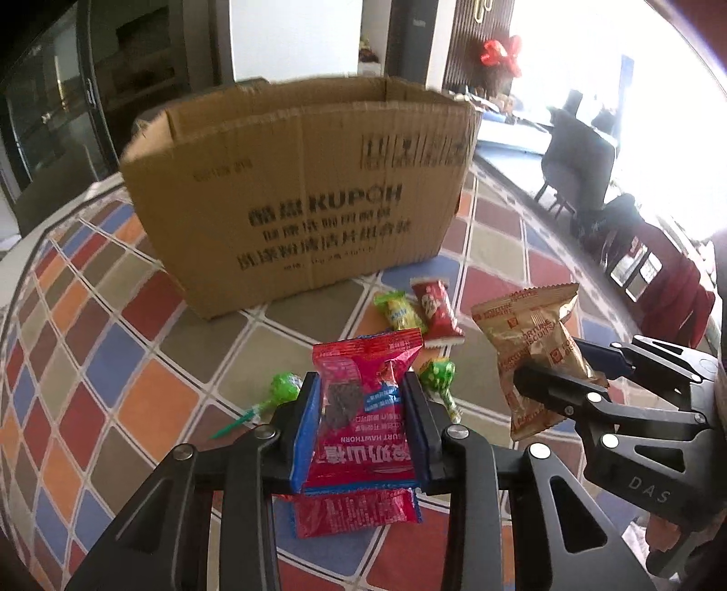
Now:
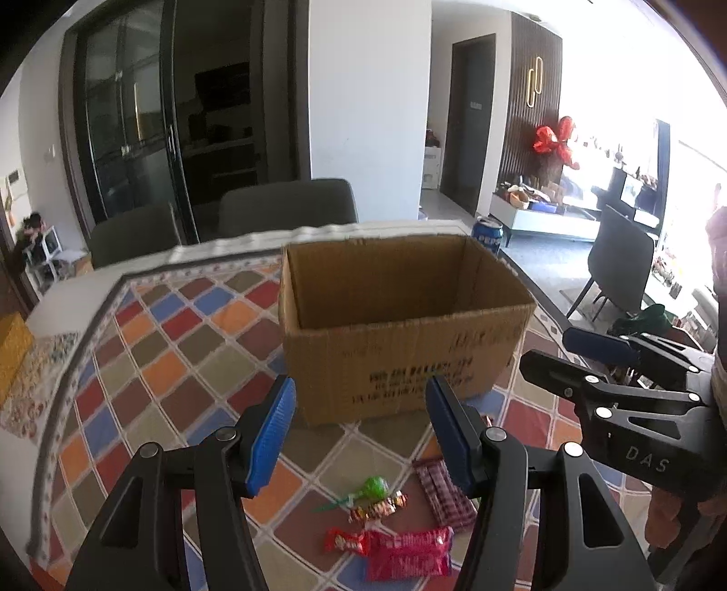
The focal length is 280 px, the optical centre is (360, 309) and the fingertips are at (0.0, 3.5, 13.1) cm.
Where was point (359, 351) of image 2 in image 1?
[219, 170]
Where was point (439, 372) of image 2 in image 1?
[355, 208]
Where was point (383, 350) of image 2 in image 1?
[255, 166]
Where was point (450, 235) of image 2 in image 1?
[367, 76]
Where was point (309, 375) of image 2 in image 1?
[165, 224]
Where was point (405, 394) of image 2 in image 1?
[314, 251]
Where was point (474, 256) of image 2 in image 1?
[398, 96]
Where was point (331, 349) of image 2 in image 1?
[179, 171]
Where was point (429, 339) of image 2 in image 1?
[322, 143]
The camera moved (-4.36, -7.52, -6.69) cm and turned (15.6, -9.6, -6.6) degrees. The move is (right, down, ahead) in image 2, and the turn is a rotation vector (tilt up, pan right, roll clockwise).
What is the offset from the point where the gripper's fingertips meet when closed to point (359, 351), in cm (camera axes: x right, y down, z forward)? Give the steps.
Match in image 1: (219, 170)
Lens distortion: too large to triangulate
Estimated depth ≈ 21.2 cm
Right of the camera = (x - centre x) * depth / focal length = (359 - 360) * 21.2 / 280 = -0.1 cm
Down from the camera = (y - centre y) * depth / focal length = (351 - 309) * 21.2 / 280 = 3.2 cm
From the fingertips = (right, down, depth) - fingertips = (-0.1, 3.2, 21.2) - (0.0, 3.5, 13.1) = (-0.1, -0.3, 8.1) cm
Between the fingers? no
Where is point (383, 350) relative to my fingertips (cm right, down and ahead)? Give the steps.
Match in image 1: (255, 166)
Lens distortion: too large to triangulate
Estimated depth ≈ 21.7 cm
Right of the camera = (x - centre x) * depth / focal length = (383 - 360) * 21.7 / 280 = 1.8 cm
Down from the camera = (y - centre y) * depth / focal length = (350 - 309) * 21.7 / 280 = 3.2 cm
From the fingertips = (right, down, depth) - fingertips = (1.8, 3.2, 21.7) - (0.0, 3.5, 13.1) = (1.8, -0.3, 8.6) cm
Between the fingers? no
